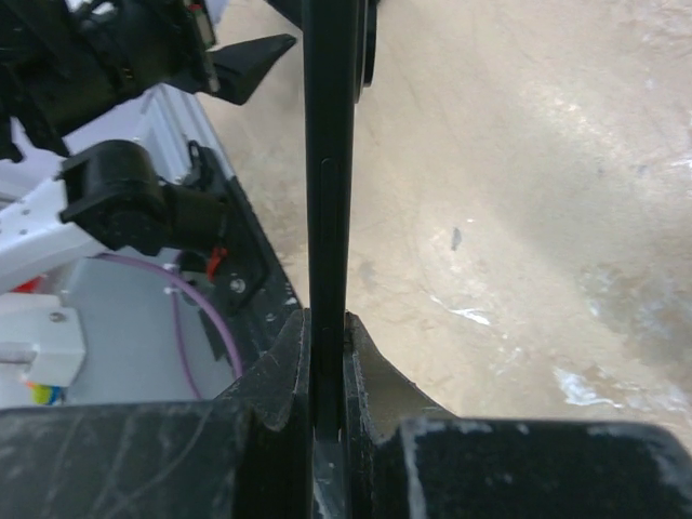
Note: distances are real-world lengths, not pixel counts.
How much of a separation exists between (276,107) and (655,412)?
38.8 cm

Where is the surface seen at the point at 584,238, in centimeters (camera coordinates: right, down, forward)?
(12.7, -1.1, 25.2)

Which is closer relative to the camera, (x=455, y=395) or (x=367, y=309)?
(x=455, y=395)

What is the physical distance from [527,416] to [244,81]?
0.313m

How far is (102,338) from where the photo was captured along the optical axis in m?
0.695

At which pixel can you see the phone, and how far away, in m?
[329, 162], 0.082 m

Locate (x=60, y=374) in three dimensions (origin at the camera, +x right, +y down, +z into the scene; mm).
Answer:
(-452, 182, 720)

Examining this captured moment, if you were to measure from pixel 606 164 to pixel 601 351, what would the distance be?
9.7 cm

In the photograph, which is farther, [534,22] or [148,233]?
[148,233]

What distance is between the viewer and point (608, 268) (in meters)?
0.243

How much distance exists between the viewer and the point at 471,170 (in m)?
0.303

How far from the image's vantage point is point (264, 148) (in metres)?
0.465

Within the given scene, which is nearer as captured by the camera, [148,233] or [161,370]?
[148,233]

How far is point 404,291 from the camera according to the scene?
12.96 inches

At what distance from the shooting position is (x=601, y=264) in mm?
245

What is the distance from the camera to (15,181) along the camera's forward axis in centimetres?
67.7

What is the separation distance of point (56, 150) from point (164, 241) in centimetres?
12.3

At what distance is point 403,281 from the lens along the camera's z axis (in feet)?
1.085
